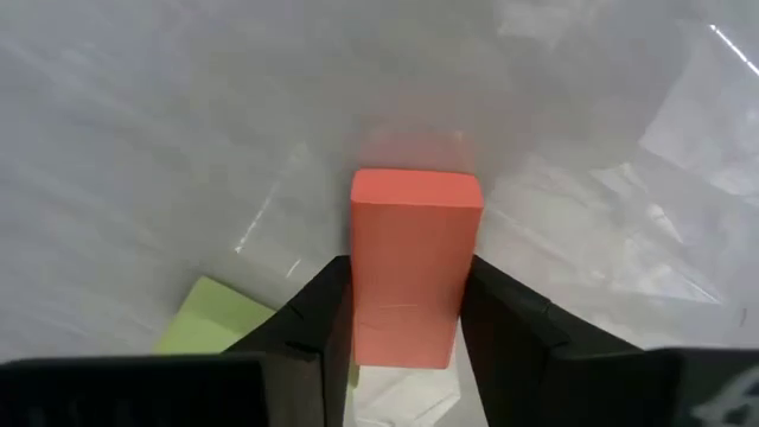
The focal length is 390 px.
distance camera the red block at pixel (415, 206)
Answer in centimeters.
8.4 cm
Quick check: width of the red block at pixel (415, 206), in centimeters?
2.8 cm
